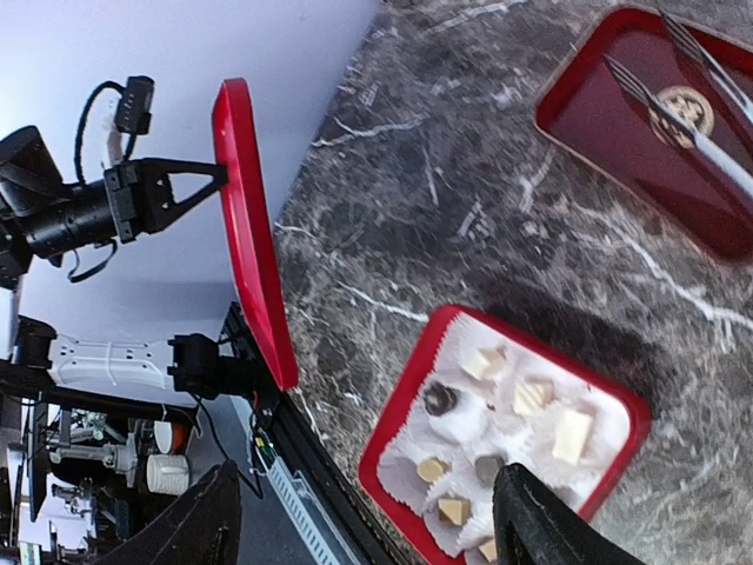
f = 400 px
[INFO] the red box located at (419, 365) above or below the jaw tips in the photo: Above
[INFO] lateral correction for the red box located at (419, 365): Right
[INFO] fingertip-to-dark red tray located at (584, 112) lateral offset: 7.7 in to the right
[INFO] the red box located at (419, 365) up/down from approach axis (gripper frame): 4.8 in down
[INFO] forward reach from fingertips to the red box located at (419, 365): 8.4 in
